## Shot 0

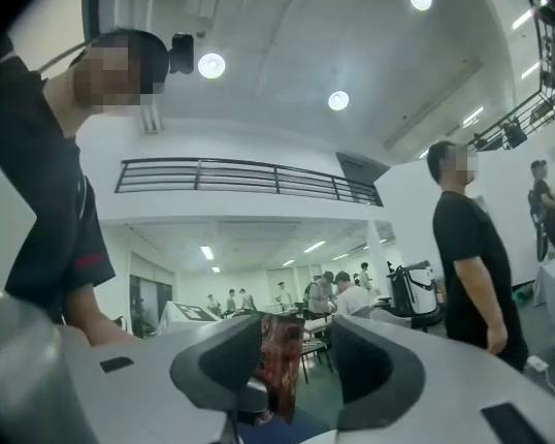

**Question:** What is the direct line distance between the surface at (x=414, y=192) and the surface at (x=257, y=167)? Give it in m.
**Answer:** about 4.10 m

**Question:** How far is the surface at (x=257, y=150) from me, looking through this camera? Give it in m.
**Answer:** about 4.18 m

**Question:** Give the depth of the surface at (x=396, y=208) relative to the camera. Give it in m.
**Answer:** about 3.81 m

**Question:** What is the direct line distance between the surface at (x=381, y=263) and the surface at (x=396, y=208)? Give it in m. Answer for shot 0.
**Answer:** about 1.76 m

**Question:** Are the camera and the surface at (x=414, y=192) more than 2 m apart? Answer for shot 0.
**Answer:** yes

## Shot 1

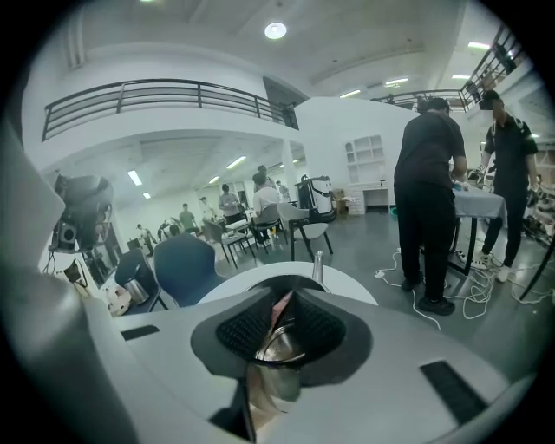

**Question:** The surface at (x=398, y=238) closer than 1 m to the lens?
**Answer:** no

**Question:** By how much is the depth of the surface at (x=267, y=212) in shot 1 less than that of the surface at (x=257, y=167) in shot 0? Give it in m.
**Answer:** 1.63 m

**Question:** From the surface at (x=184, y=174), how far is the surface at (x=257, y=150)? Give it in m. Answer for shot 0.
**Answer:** about 2.04 m

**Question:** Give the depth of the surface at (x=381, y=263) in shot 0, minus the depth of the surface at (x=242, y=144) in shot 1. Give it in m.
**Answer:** -0.52 m

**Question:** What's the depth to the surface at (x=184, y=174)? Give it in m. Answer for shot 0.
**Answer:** about 3.00 m

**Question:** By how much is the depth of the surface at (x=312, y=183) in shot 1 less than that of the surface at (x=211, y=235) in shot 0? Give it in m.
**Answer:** 0.68 m

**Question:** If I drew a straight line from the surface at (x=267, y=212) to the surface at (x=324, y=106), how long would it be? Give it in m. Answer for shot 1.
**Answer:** about 4.09 m

